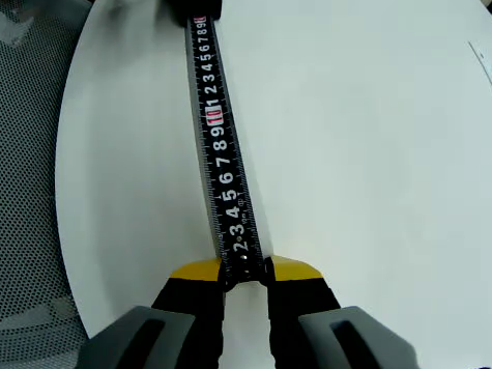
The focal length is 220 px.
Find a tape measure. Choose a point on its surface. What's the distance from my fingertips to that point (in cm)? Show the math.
Where the fingertips would meet: pixel (246, 255), depth ≈ 12.5 cm
Tape measure: pixel (222, 163), depth ≈ 12.8 cm
Forward = object depth − fingertip depth = 12.8 − 12.5 = 0.3 cm
Right of the fingertips ≈ -1.4 cm
Down from the fingertips ≈ -5.7 cm
Total distance = √(forward² + right² + down²) = √(0.3² + (-1.4)² + (-5.7)²) = 5.9 cm
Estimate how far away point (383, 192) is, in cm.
13.2
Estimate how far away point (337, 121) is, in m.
0.146
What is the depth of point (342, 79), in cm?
15.5
